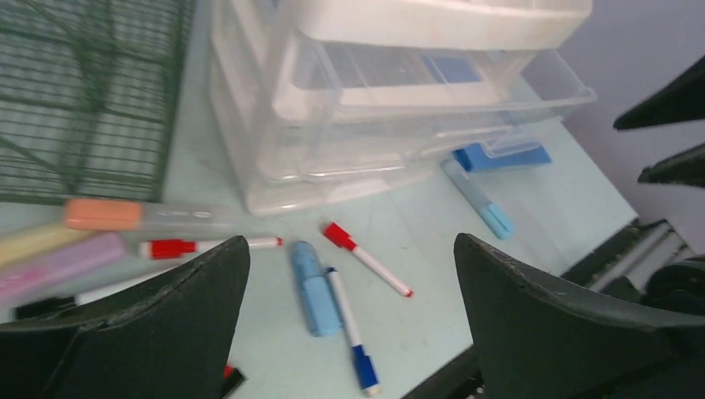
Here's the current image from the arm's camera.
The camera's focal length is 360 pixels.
<question>Distance, please: fingertips to the fat orange highlighter at x=104, y=215. Report lengths in millimetres. Answer in JSON.</question>
<answer>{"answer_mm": 208}</answer>
